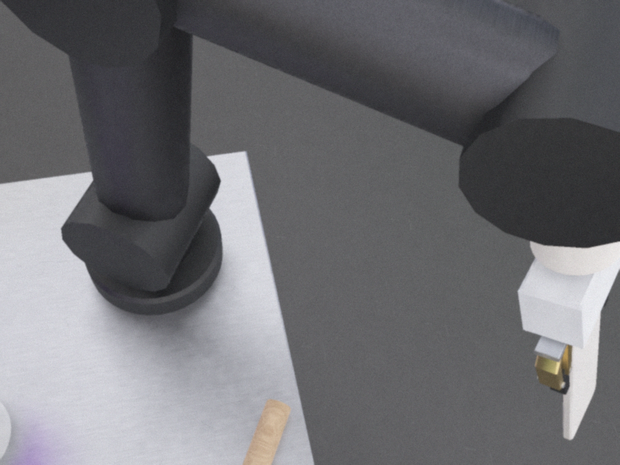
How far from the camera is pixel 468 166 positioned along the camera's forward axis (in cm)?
38.4

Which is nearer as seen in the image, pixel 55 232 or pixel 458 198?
pixel 55 232

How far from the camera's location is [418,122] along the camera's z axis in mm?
392

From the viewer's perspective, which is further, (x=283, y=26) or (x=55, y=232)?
(x=55, y=232)

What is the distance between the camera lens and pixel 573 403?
59.8cm

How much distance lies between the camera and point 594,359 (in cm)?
62.6

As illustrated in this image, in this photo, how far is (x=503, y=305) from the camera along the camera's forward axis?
5.145 feet

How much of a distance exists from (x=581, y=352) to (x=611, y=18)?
12.06 inches

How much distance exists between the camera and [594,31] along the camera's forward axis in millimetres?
363

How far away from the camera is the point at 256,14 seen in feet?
1.181

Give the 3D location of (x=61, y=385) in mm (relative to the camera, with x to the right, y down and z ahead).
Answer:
(-243, 150, 662)

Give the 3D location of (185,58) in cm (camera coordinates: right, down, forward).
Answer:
(-8.4, -11.8, 45.9)

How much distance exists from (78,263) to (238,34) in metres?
0.441

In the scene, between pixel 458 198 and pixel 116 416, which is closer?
pixel 116 416

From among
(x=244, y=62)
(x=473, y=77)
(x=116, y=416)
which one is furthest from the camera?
(x=244, y=62)

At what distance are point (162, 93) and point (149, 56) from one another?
0.040 meters

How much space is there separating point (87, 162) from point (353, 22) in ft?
4.817

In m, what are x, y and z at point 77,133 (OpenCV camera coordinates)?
(-0.601, -0.255, 1.747)

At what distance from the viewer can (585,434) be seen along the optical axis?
142.3cm

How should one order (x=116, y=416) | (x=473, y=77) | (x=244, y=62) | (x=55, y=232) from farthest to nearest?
(x=244, y=62)
(x=55, y=232)
(x=116, y=416)
(x=473, y=77)

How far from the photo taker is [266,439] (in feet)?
2.045

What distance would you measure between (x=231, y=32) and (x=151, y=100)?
11.2 cm
